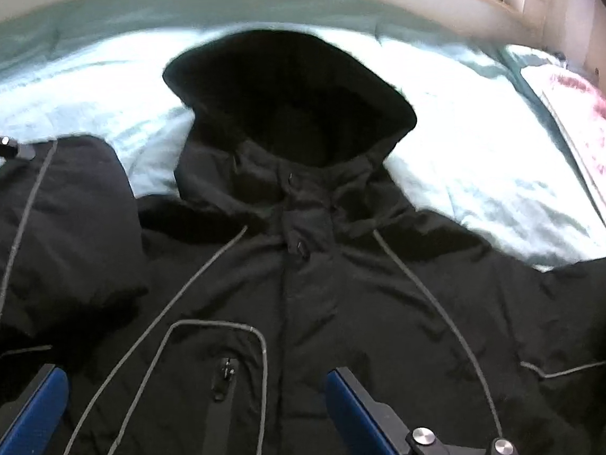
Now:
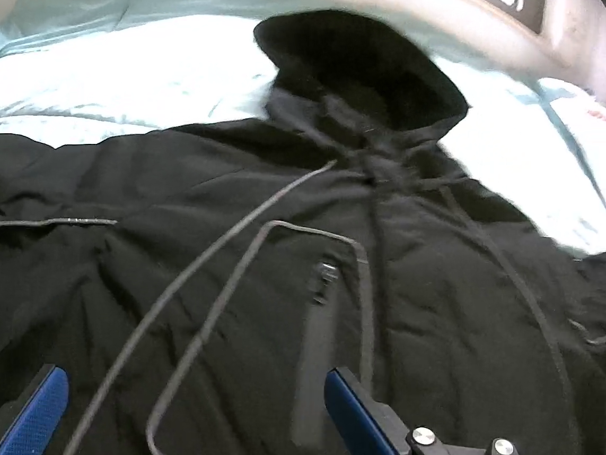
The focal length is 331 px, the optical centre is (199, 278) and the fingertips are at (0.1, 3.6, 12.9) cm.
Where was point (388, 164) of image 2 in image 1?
[310, 216]
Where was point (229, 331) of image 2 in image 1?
[140, 432]
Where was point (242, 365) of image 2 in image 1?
out of view
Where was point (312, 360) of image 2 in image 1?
[209, 451]
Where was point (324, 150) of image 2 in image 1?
[236, 218]
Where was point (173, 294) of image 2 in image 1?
[94, 406]
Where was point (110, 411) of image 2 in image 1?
out of view
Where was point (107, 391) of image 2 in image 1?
out of view
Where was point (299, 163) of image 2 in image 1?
[212, 237]
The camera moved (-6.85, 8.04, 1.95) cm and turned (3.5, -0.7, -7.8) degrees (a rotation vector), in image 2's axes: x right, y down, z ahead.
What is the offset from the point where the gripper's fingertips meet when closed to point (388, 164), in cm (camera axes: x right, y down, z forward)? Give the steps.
Same point in image 1: (310, 216)
Lens distortion: too large to triangulate
Estimated depth ≈ 24.9 cm
Right of the camera ≈ 17.0 cm
Down from the camera ≈ -10.2 cm
From the fingertips = (right, down, depth) - fingertips = (17.0, -10.2, 24.9) - (0.1, 3.6, 12.9) = (16.9, -13.8, 12.0) cm
If I closed now, would that point be between the fingertips? no
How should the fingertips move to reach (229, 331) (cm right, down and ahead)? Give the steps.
Same point in image 1: (140, 432)
Lens distortion: too large to triangulate
Estimated depth ≈ 17.5 cm
Right of the camera = (x - centre x) × depth / focal length = (229 - 199) × 17.5 / 331 = 1.6 cm
Down from the camera = (y - centre y) × depth / focal length = (331 - 278) × 17.5 / 331 = 2.8 cm
From the fingertips = (right, down, depth) - fingertips = (1.6, 2.8, 17.5) - (0.1, 3.6, 12.9) = (1.5, -0.8, 4.6) cm
If I closed now, would that point be between the fingertips? no
